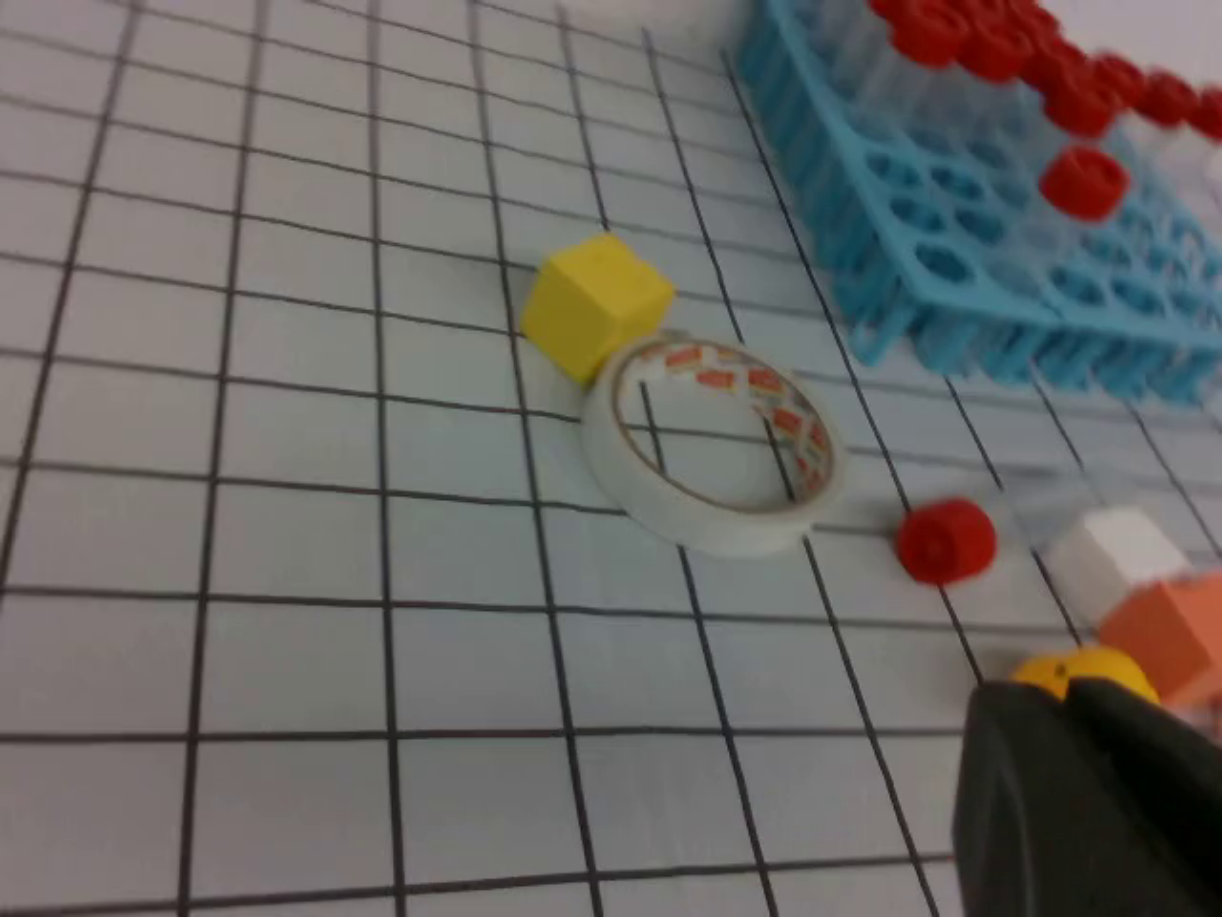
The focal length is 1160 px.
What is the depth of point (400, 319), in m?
0.394
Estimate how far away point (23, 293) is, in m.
0.342
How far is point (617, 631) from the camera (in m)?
0.327
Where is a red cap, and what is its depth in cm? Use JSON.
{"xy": [948, 539], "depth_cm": 37.4}
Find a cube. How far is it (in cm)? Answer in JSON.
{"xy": [600, 297], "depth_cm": 39.1}
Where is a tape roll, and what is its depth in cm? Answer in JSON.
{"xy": [711, 526], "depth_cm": 35.3}
